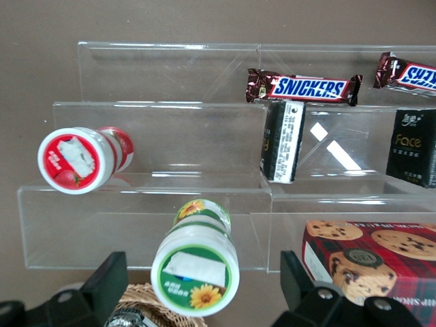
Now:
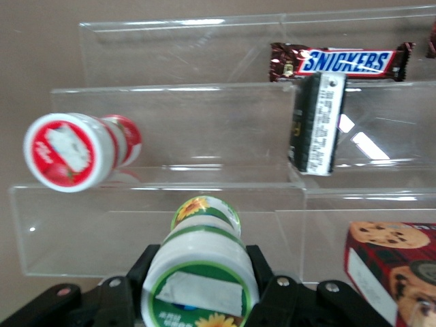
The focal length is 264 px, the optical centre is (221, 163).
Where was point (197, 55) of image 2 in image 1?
[183, 74]
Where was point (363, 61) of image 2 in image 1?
[323, 88]
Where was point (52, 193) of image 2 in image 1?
[56, 195]
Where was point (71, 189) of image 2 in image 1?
[76, 192]
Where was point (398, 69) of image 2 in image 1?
[351, 96]
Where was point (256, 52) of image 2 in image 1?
[235, 74]
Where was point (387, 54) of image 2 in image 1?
[343, 84]
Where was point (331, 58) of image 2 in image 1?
[297, 84]
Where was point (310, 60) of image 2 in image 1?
[281, 85]
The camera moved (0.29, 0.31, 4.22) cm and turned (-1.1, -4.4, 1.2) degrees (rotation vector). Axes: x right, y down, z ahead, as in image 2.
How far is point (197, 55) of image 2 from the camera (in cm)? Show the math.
Match in image 1: (183, 74)
Lens distortion: small
Corrected for the turn = (183, 74) rotated by (1.1, 4.4, -1.2) degrees = (201, 70)
Disparity in y = 70 - 55 = 15 px
Pixels from centre = 70 - 163 = -93 px
Depth = (focal length * move down - pixels from centre * move ahead) / disparity = (264 * 0.31 - (-93) * 4.22) / 15 = (81.84 - (-392.46)) / 15 = 474.3 / 15 = 31.6 cm
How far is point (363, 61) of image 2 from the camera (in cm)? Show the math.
Match in image 1: (323, 88)
Lens distortion: small
Corrected for the turn = (323, 88) rotated by (1.1, 4.4, -1.2) degrees = (346, 77)
Disparity in x = 346 - 363 = -17 px
Pixels from centre = 346 - 221 = 125 px
Depth = (focal length * move right - pixels from centre * move ahead) / disparity = (264 * 0.29 - 125 * 4.22) / (-17) = (76.56 - 527.5) / (-17) = -450.94 / (-17) = 26.5 cm
